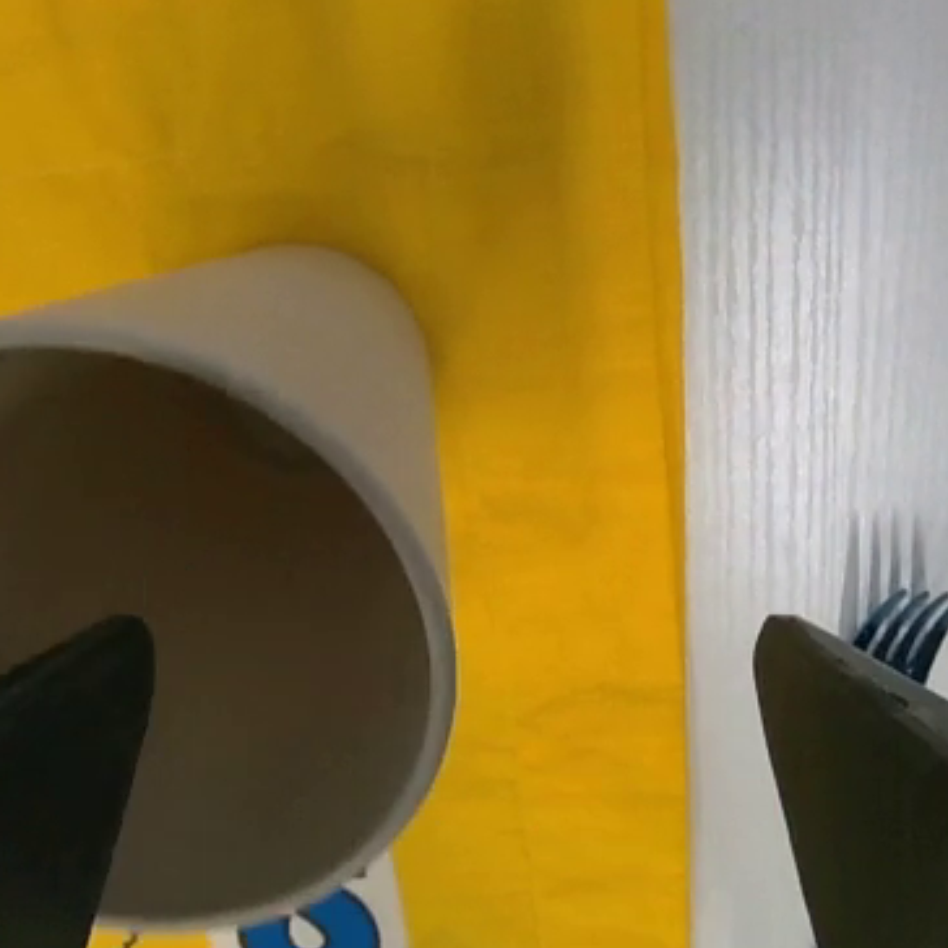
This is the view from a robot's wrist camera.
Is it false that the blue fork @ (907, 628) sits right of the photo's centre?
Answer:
No
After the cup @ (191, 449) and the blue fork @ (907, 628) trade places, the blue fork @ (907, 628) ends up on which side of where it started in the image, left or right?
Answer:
Left
